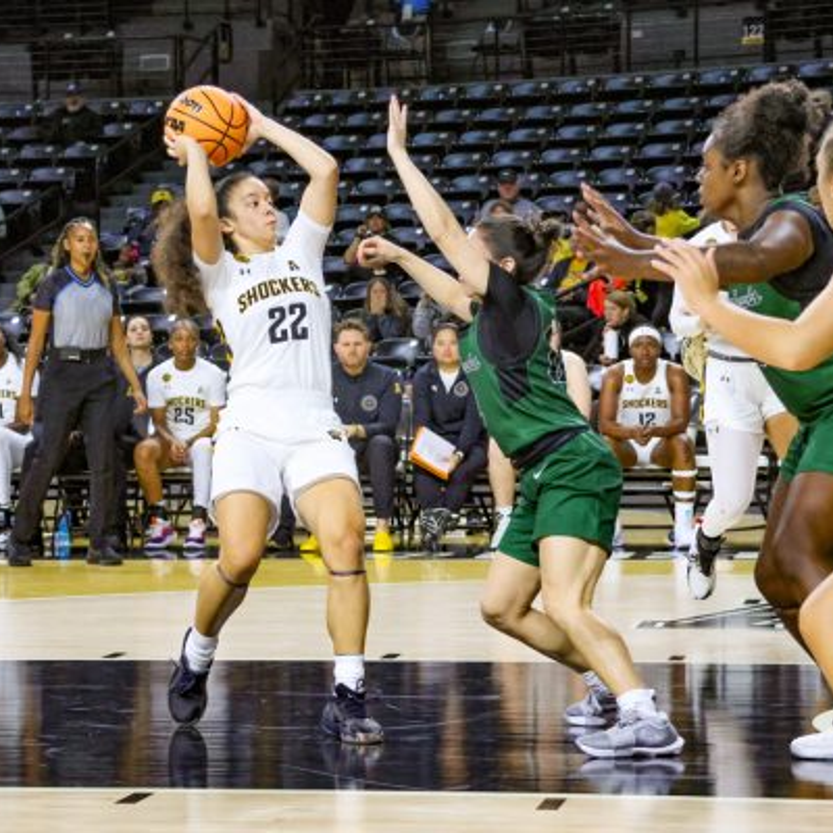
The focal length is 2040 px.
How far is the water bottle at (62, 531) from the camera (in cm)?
1271.9
